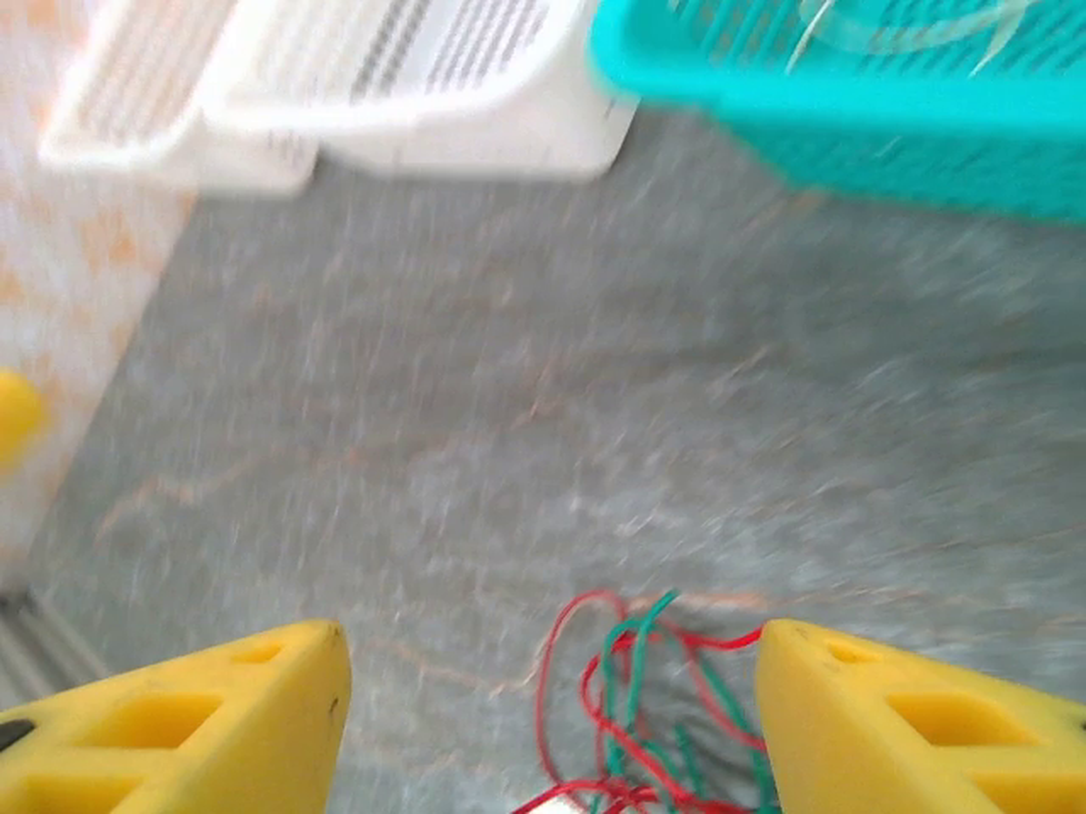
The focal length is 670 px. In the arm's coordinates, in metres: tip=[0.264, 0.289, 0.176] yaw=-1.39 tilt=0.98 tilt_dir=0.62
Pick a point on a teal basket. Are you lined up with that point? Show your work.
Teal basket: pixel (968, 122)
Going straight down, the gripper lands at: (813, 665)
Gap right in the image: about 0.072 m
Gap up in the image: about 0.111 m
Image right, in the arm's axes = (cos(yaw), sin(yaw)) = (cos(-1.39), sin(-1.39)) = (0.180, -0.984)
Image up, in the arm's axes = (-sin(yaw), cos(yaw)) = (0.984, 0.180)
Move = gap right * image right + gap up * image up = 0.072 * (0.180, -0.984) + 0.111 * (0.984, 0.180) = (0.122, -0.051) m
New position = tip + move = (0.264, 0.289) + (0.122, -0.051) = (0.386, 0.238) m
Distance to move = sqrt(0.122^2 + (-0.051)^2) = 0.132 m
Lined up (within 0.02 m)? 0.132 >= 0.02, so no
